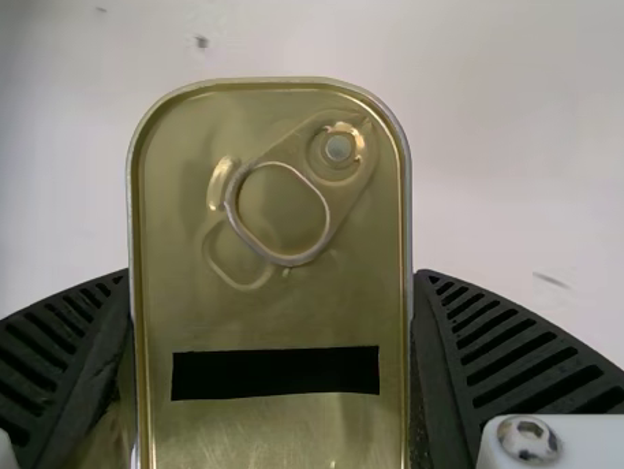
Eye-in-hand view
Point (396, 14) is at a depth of 12.4 in.
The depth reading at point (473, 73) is 12.7 in.
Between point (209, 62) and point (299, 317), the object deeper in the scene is point (209, 62).
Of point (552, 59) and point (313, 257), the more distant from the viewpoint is point (552, 59).
